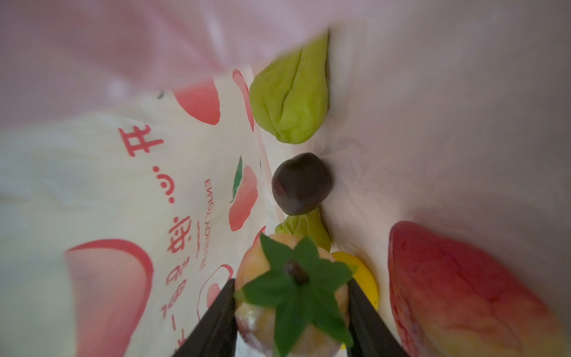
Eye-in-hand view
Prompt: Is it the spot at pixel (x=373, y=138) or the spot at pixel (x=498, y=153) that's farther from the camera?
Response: The spot at pixel (x=373, y=138).

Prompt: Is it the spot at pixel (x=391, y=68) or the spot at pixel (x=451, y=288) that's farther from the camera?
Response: The spot at pixel (x=391, y=68).

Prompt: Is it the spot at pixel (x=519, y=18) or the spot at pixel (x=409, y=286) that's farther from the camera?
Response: The spot at pixel (x=409, y=286).

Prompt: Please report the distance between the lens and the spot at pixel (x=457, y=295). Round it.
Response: Around 7cm.

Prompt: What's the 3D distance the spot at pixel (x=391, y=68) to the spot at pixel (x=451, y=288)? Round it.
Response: Around 10cm.

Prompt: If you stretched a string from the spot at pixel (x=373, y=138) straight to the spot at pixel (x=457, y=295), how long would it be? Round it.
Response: Around 9cm.

